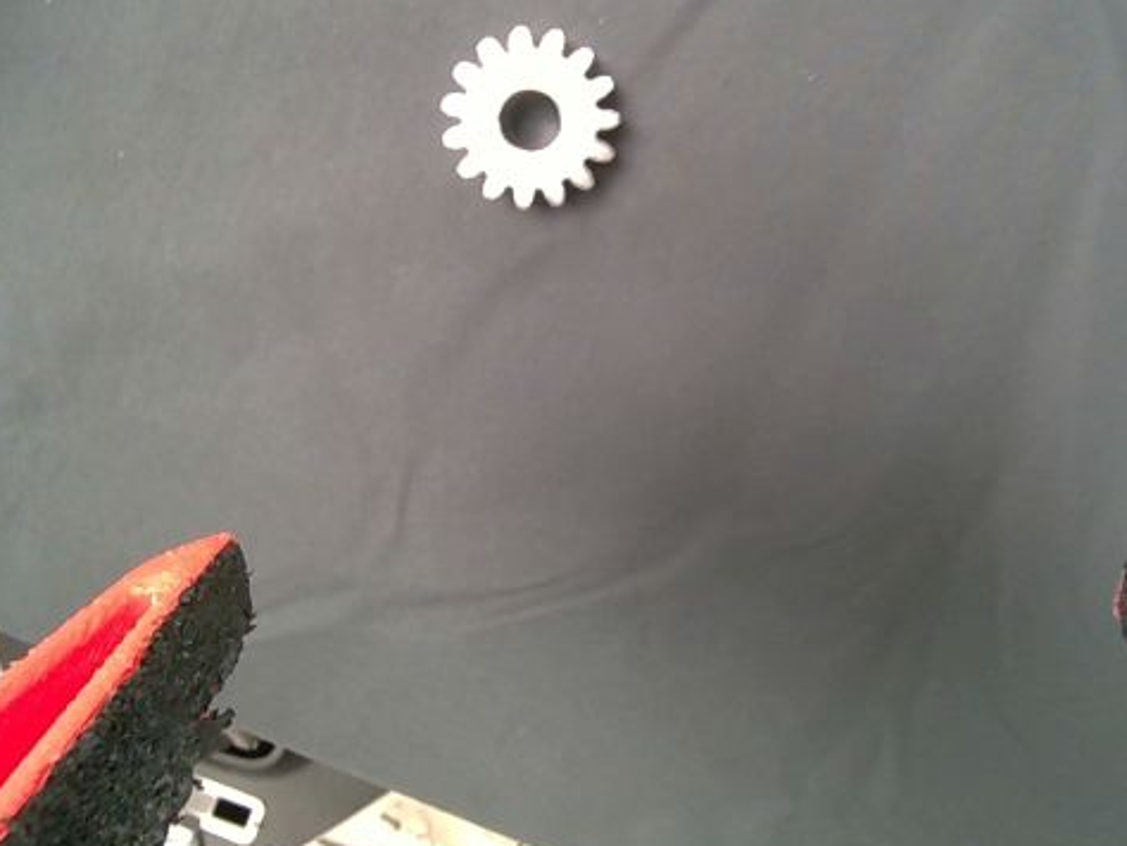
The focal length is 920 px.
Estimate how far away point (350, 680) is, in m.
0.280
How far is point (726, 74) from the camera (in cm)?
23.4
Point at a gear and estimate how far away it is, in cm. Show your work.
Position in the image: (529, 67)
Edges: (524, 26), (536, 192)
Apparent span = √((536 − 524)² + (192 − 26)²) = 166 px
Real span ≈ 3.8 cm
Distance = focal length × real span / apparent span = 920 × 3.8 / 166 = 21.1 cm
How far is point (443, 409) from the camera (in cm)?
25.8
